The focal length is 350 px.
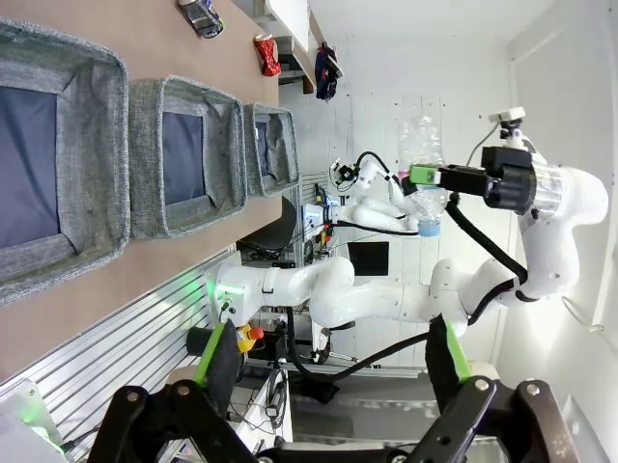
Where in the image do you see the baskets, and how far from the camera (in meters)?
(184, 145), 0.584 meters

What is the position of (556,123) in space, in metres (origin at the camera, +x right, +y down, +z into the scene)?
(1.954, -0.908, 2.221)

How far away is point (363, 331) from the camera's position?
148.92 inches

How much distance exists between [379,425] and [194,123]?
3.284 meters

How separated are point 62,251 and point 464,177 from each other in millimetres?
501

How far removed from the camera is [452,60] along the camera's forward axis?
10.179 ft

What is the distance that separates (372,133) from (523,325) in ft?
7.854

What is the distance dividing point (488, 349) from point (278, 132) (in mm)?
3631

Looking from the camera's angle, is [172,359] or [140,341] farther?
[172,359]

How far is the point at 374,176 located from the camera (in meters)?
1.977

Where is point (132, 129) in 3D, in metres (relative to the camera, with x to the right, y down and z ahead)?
(-0.235, -0.140, 0.399)

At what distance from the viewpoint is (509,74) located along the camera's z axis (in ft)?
9.803

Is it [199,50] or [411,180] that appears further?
[199,50]

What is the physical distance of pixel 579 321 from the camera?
176.2cm

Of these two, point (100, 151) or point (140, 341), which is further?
point (140, 341)

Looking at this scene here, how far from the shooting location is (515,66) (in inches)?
113.04

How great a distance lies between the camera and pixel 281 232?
1.707 m

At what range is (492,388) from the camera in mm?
90
